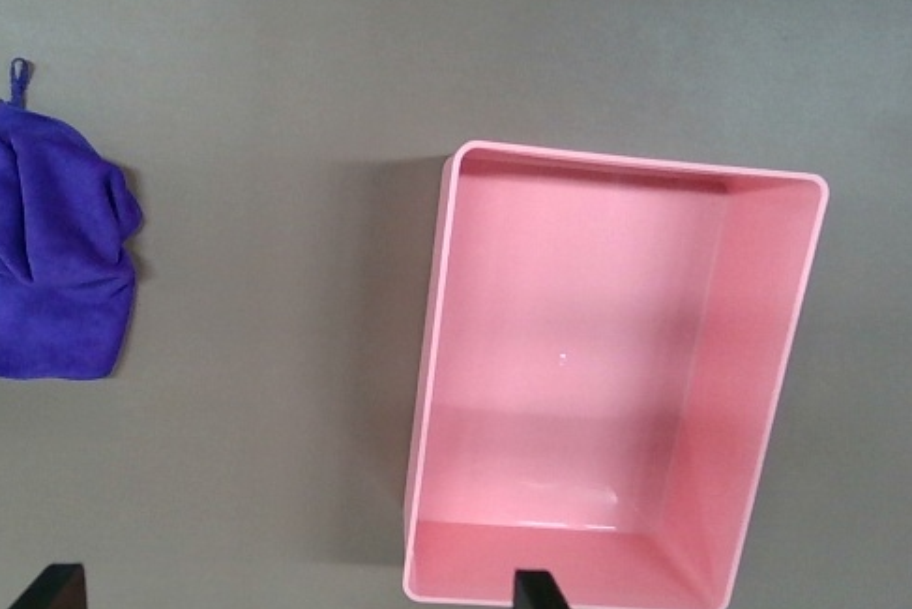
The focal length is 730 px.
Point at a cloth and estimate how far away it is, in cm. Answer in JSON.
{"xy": [23, 280], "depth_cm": 50.3}
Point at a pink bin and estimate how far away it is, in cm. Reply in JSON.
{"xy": [615, 297], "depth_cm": 57.1}
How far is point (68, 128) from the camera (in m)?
0.530
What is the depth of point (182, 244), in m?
0.555
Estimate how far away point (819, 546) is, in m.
0.637
